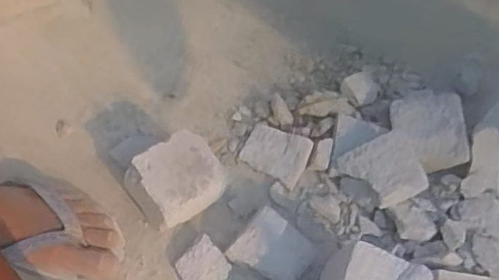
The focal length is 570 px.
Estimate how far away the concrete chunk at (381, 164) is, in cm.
61.8
